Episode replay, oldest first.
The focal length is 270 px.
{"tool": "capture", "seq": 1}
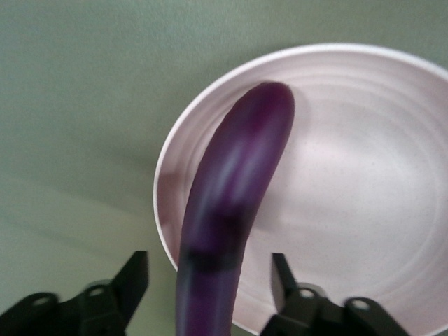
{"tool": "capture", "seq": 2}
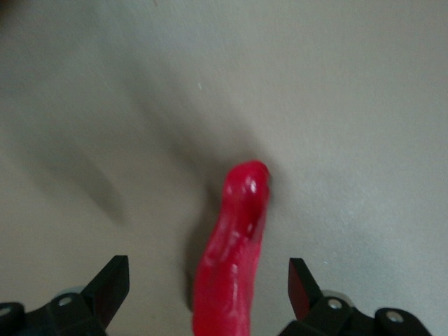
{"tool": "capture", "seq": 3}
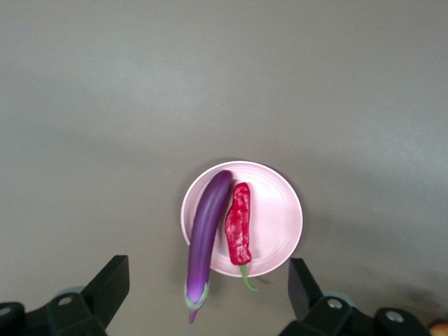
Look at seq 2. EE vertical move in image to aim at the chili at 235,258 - Up.
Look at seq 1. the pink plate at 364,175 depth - 160 millimetres.
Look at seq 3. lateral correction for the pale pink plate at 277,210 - Right.
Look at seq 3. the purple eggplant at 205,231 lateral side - Left.
